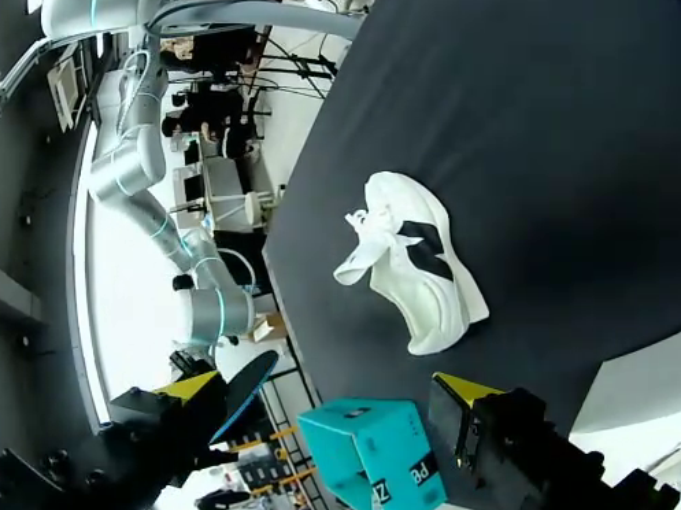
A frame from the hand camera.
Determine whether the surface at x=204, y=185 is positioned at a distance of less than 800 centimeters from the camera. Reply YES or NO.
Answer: YES.
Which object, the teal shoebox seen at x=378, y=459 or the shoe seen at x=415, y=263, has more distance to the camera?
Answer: The teal shoebox.
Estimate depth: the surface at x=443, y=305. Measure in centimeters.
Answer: 34.3 centimeters.
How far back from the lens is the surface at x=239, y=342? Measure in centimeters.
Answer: 309.9 centimeters.
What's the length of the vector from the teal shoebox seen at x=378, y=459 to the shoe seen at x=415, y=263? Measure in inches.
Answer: 15.2 inches.
